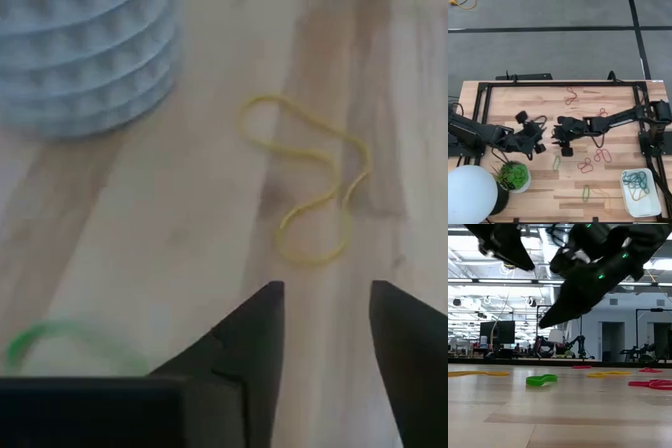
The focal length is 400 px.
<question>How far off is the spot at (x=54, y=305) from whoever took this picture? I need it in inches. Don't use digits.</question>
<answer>eight inches</answer>
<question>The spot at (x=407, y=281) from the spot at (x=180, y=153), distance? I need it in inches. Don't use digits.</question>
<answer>six inches</answer>
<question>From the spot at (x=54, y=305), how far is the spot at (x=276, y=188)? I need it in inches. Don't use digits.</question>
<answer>five inches</answer>
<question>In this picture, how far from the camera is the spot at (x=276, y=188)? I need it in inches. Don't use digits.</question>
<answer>nine inches</answer>
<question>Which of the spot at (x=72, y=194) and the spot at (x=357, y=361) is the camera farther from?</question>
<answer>the spot at (x=72, y=194)</answer>
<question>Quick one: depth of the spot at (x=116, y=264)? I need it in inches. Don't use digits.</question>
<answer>eight inches</answer>
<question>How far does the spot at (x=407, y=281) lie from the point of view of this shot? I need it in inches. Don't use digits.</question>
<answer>eight inches</answer>
